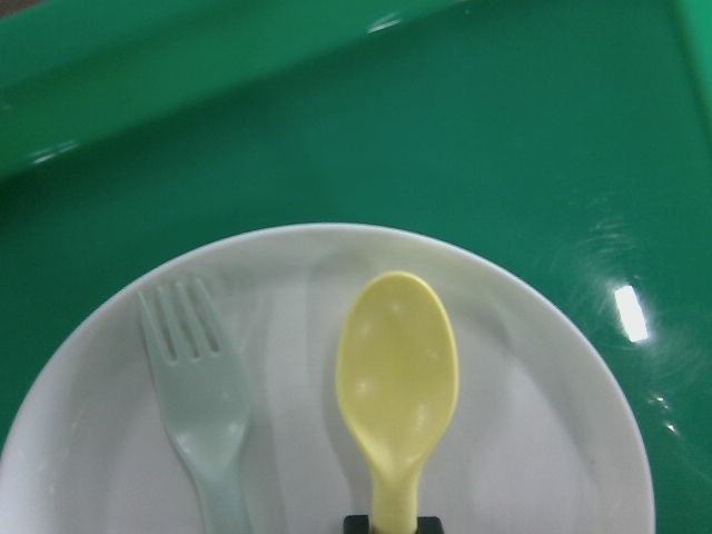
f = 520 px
- How distant is pixel (455,387) from pixel (527,155) in millimeters?
= 73
- Roughly how far is pixel (174,227) from pixel (225,230) in the actual scene in millimeters?
= 15
- What distance is pixel (225,230) from the camera at in millimeters?
= 155
- Pixel (527,155) or pixel (69,75), farther from camera?
= pixel (527,155)
- I'd like the distance from the camera to pixel (174,227). (in millimeters)
= 154
- Estimate the camera's range to pixel (455,387). (in millimeters)
= 148
- Please tell me the depth of pixel (698,60) as seen from the camera. (in millimeters)
= 155
- Pixel (69,75) from pixel (445,310), distance in millimeters?
= 119
